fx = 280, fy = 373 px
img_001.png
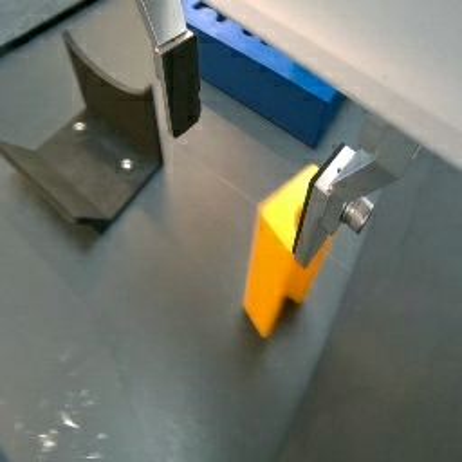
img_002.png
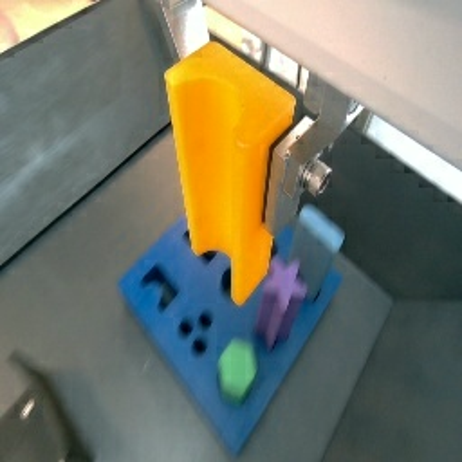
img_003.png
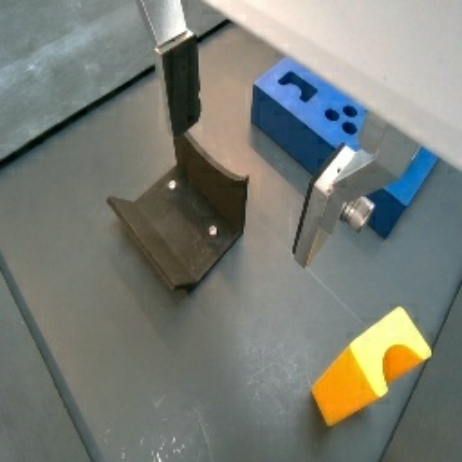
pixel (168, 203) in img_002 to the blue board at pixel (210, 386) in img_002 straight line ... 27 cm
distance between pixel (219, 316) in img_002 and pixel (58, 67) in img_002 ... 44 cm
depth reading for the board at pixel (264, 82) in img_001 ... 32 cm
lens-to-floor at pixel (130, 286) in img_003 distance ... 31 cm
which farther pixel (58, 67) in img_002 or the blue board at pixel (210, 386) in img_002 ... pixel (58, 67) in img_002
